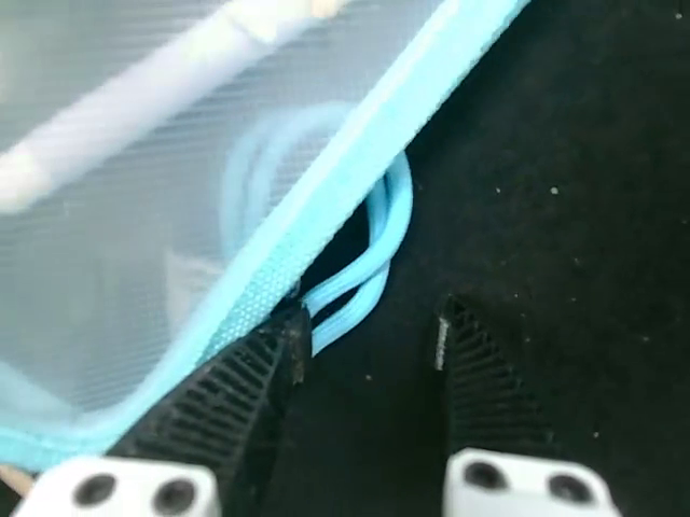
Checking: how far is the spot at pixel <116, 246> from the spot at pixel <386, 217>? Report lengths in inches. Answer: Around 3.3 inches, point to point.
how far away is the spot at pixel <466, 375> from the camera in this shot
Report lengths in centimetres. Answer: Estimated at 10.3 centimetres.
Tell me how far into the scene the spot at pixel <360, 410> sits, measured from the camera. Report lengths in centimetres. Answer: Depth: 15.5 centimetres.
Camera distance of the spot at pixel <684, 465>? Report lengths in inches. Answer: Depth: 5.9 inches.
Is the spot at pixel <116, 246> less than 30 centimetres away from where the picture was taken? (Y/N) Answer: Y
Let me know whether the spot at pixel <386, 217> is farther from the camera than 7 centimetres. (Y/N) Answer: Y
